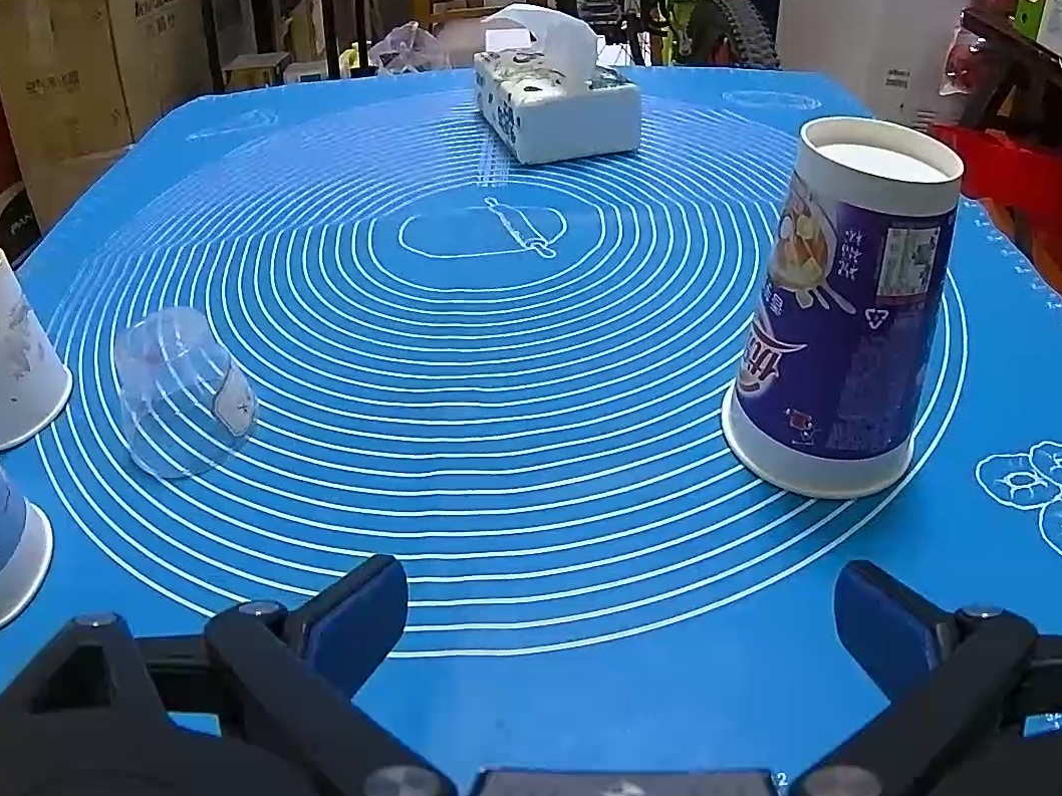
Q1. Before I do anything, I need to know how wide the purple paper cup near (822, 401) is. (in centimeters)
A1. 6.1 cm

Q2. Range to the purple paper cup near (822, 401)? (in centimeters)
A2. 25.2 cm

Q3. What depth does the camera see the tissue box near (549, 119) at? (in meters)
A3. 0.472 m

